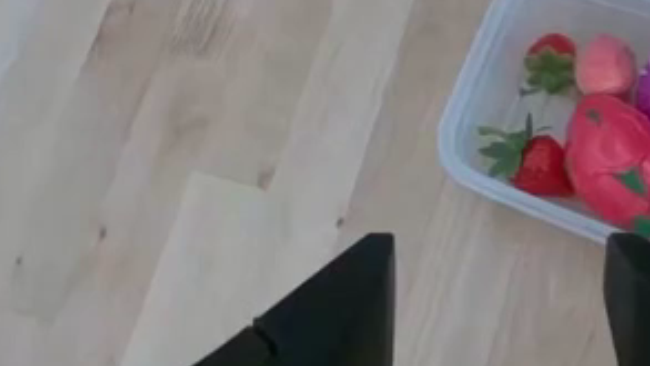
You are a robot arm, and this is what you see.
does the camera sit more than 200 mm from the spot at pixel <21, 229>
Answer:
yes
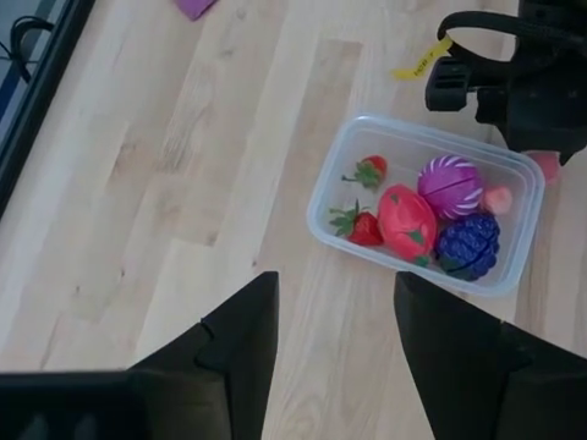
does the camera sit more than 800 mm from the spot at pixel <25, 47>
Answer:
yes
